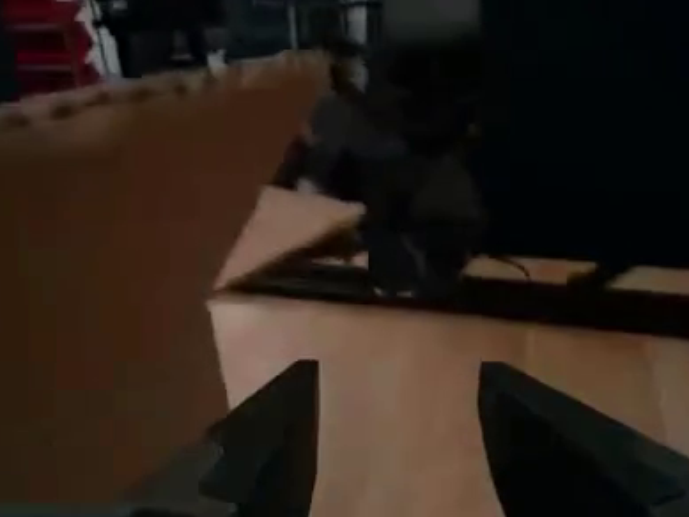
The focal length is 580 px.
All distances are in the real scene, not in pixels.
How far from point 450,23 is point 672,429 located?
0.433 metres

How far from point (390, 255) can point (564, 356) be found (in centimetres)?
35.5

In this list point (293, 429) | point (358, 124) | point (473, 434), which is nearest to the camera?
point (293, 429)

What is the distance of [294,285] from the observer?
810 mm

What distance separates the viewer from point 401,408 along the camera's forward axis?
1.924ft

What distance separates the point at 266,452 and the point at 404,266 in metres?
0.329

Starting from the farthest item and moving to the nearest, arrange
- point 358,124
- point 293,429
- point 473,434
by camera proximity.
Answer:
point 473,434, point 358,124, point 293,429

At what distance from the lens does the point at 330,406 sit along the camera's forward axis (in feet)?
1.951

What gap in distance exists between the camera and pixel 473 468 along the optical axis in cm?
50.6

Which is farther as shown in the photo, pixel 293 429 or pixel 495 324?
pixel 495 324

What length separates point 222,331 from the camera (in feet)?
2.412

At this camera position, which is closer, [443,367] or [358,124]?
[358,124]

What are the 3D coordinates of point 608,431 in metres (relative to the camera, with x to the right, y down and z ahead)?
(0.035, 0.023, 0.074)

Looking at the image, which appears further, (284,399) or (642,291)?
(642,291)

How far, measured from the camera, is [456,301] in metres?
0.761

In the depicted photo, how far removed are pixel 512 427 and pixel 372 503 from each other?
429mm

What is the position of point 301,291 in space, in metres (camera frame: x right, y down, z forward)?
(-0.059, 0.046, 0.802)

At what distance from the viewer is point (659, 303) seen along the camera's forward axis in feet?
2.299

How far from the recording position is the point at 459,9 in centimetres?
37.0

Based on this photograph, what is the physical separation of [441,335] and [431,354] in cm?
4.3

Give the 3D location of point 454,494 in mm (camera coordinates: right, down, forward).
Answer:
(94, 202, 480)

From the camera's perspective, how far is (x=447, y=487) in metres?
0.488

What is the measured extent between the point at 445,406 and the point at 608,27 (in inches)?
18.51
